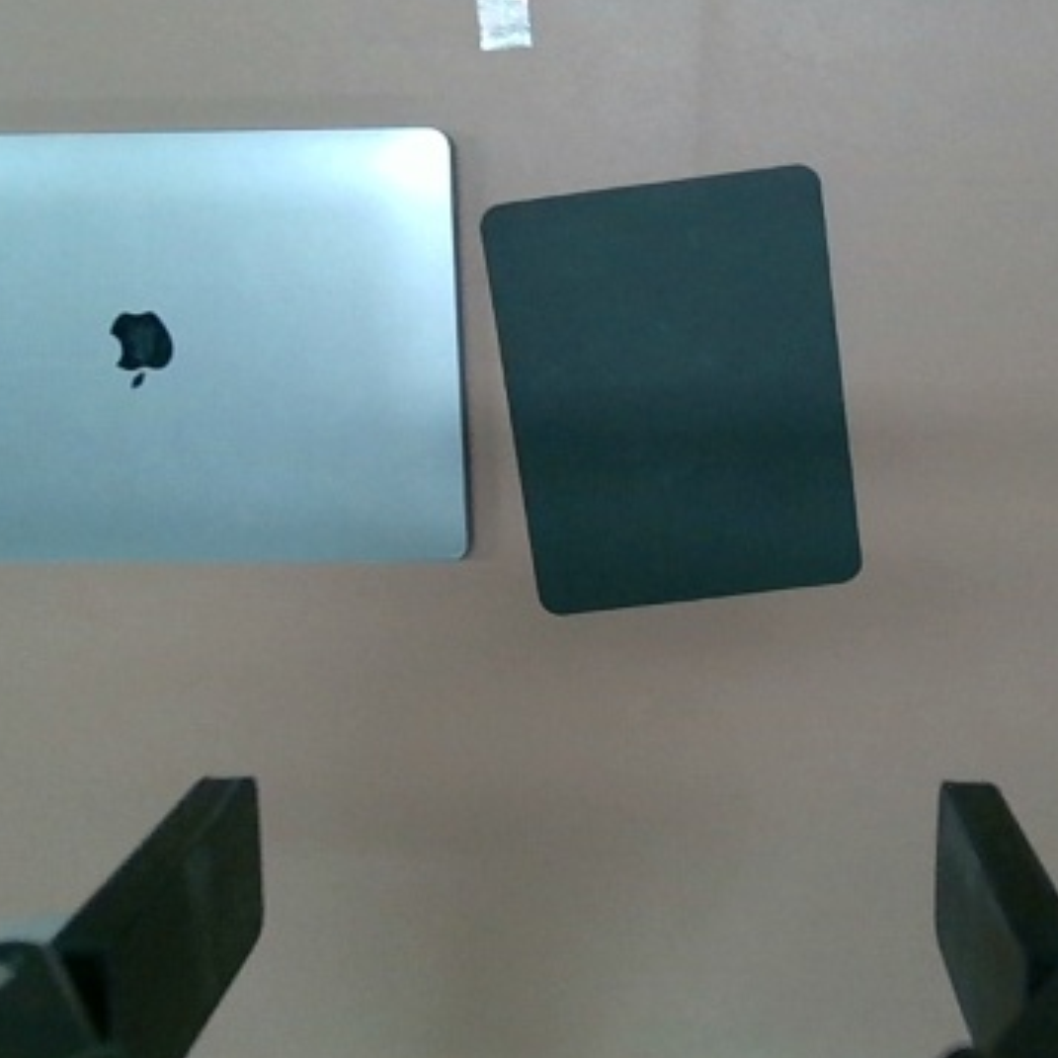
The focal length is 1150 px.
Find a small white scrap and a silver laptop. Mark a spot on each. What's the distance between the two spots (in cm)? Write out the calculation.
Small white scrap: at (502, 4), depth ~ 53.4 cm
Silver laptop: at (134, 345), depth ~ 55.6 cm
Gap in the image plane ~ 24.1 cm
Depth gap = 55.6 - 53.4 = 2.2 cm
Straight-line distance = sqrt(gap in the image plane**2 + depth gap**2) = sqrt(24.1**2 + 2.2**2) = 24.2 cm
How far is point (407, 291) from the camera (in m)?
0.548
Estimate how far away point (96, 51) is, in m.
0.543
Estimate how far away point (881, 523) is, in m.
0.571
